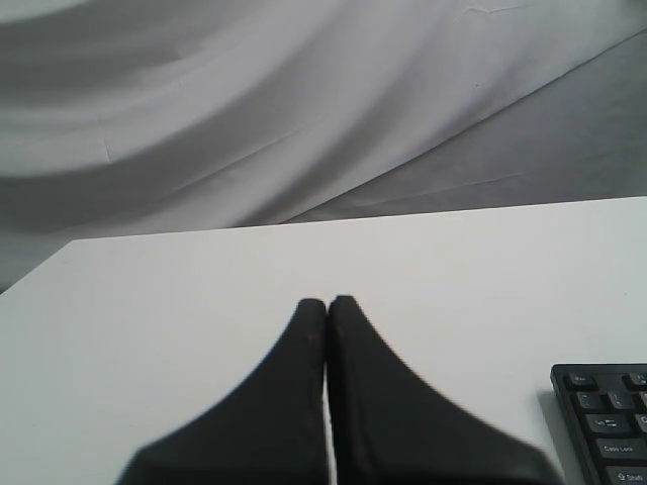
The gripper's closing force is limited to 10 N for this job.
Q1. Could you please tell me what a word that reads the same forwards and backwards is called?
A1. It is called a palindrome.

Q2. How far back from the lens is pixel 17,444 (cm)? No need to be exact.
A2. about 37 cm

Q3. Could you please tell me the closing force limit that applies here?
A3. The closing force is limited to 10 N.

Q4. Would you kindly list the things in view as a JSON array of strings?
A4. ["gripper fingers", "white table", "black keyboard", "grey draped fabric"]

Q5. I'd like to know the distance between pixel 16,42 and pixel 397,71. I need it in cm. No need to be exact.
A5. about 78 cm

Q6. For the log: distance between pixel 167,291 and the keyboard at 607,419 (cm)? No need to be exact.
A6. about 42 cm

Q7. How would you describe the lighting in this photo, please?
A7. Soft and fairly even.

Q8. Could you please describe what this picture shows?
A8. A dark two-fingered gripper reaches over a mostly bare white table, with part of a black keyboard at the right edge and draped grey fabric behind.

